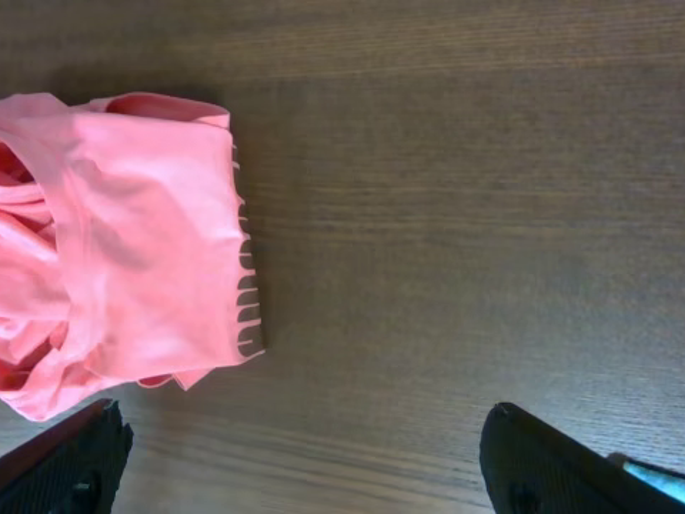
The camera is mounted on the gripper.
Does point (x=114, y=157) lie farther from the camera than point (x=180, y=60)? (yes/no) -> no
Tell me how far into the scene point (x=503, y=150) sits, measured from the camera. Use mm. -> 282 mm
What depth does the camera see point (x=132, y=303) at in mm? -> 261 mm
Guess how far point (x=565, y=456) is from the lens. Use mm. -> 72 mm
Estimate how far from the lens point (x=604, y=317) is. Use mm. -> 281 mm
Estimate the real-world distance between point (x=132, y=303) and point (x=503, y=150). Use mm. -> 236 mm
